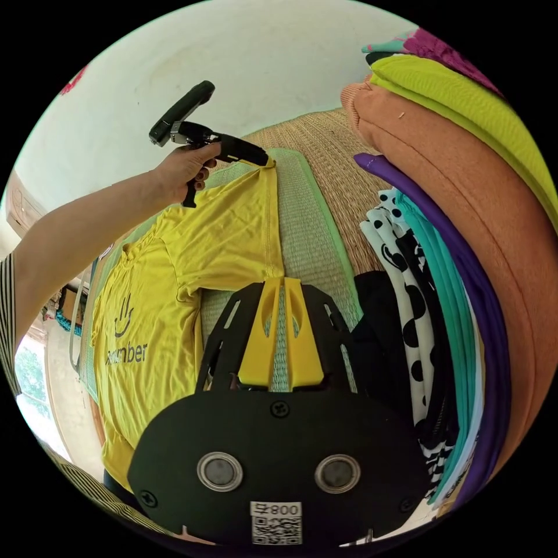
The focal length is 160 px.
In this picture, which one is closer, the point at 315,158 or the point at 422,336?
the point at 422,336

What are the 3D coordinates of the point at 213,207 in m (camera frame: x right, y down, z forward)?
(-0.134, -0.147, 0.283)

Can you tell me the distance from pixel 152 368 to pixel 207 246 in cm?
22.6

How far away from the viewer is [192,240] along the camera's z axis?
0.872 feet

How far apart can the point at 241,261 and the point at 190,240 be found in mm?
138

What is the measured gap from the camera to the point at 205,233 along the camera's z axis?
0.260 meters

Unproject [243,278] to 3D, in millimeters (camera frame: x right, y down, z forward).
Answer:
(-49, -6, 201)

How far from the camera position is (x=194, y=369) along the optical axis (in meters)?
0.175

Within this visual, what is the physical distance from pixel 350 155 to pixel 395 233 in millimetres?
217

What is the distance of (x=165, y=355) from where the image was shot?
200 millimetres

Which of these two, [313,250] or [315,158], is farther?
[315,158]

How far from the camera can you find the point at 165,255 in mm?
296

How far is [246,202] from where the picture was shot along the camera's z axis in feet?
0.856

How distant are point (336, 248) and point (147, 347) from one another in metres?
0.336

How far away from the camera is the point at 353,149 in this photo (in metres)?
0.242

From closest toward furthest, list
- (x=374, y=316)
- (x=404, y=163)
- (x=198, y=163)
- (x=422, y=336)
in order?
1. (x=404, y=163)
2. (x=422, y=336)
3. (x=374, y=316)
4. (x=198, y=163)

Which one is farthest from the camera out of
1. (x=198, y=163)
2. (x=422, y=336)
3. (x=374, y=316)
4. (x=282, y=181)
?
(x=282, y=181)

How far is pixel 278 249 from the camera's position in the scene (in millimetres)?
201

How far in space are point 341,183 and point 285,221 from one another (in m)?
0.111

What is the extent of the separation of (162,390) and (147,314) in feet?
0.484

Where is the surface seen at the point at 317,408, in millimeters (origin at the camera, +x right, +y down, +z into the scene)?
(12, 41, 44)

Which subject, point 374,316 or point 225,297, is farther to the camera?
point 225,297

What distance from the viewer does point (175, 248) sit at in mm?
280
